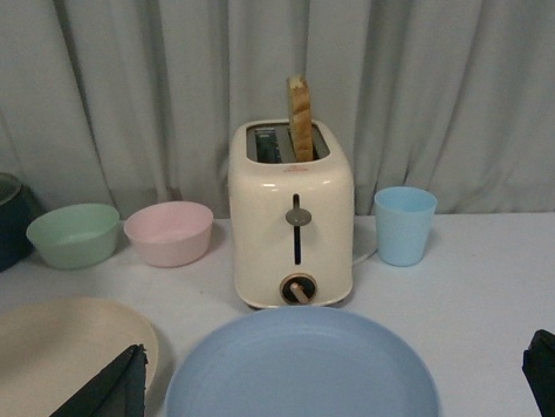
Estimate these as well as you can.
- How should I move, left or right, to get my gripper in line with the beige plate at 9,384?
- Hmm, left.
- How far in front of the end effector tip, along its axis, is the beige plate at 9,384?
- The beige plate at 9,384 is 22.7 centimeters ahead.
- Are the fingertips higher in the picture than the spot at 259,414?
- Yes.
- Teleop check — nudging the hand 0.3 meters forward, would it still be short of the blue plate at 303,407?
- no
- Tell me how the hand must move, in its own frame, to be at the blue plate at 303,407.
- Go 1.2 centimeters to the right, 25.0 centimeters down and 19.9 centimeters forward.
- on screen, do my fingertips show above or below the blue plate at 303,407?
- In the shot, the fingertips are above the blue plate at 303,407.
